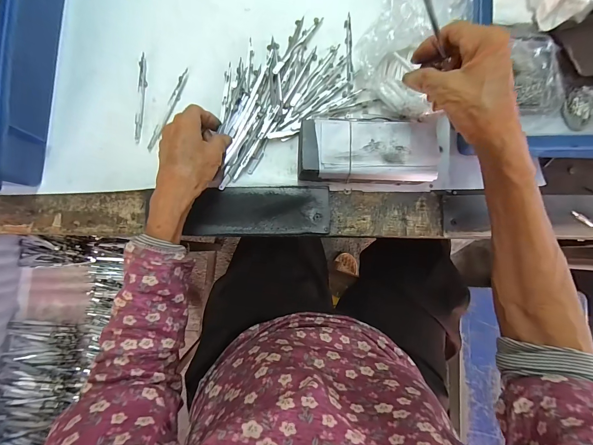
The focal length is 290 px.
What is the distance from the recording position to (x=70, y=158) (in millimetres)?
340

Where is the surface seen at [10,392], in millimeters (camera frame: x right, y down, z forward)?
(-465, 276, 451)

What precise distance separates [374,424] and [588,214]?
1.233 ft

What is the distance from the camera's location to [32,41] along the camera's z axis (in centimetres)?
30.9

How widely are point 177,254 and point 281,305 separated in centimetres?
21.2

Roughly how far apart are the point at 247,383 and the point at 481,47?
0.352 metres

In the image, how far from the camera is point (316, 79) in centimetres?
36.2

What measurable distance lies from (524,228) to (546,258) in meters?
0.030

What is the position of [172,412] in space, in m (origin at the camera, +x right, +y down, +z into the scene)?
(-0.120, 0.182, 0.271)

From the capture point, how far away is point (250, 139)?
1.114 ft

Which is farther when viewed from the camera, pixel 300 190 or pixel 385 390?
pixel 300 190

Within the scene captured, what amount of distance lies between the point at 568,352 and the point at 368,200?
0.222 metres

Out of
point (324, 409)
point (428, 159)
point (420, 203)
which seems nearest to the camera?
point (324, 409)

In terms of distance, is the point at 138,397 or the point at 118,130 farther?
the point at 118,130

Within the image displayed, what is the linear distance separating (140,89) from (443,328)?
0.558m

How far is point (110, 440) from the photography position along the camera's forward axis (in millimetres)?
204

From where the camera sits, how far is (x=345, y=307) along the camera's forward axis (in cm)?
51.4

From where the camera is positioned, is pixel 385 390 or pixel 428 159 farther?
pixel 428 159

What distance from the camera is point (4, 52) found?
0.276 m

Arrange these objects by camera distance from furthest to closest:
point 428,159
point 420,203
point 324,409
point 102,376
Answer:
point 420,203
point 428,159
point 102,376
point 324,409

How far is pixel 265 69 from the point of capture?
0.349 m

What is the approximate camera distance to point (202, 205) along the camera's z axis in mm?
327

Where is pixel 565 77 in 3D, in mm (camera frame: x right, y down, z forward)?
(334, -180, 366)
